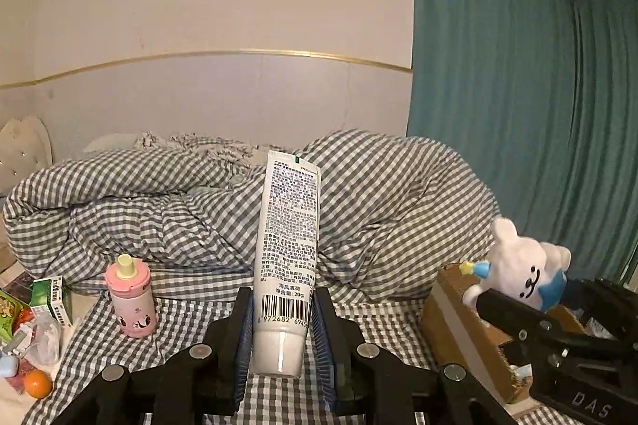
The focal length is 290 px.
Operator: If the pink bottle at (128,277)'s image x-coordinate (increasing rightward) were mistakenly reported using the white tube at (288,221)'s, would the value be too small or too large? Format: JSON
Robot: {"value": "too large"}
Operator: To back away from the cardboard box at (454,331), should the gripper move toward the left or right side of the image? Format: JSON
Robot: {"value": "left"}
Operator: If you cropped inward from the right edge of this photo, which would be cut off first, the pink bottle at (128,277) or the barcode? Format: JSON
Robot: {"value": "the barcode"}
Operator: To centre the cardboard box at (454,331) in the next shot, should the wrist yaw left or right? Format: JSON
Robot: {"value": "right"}
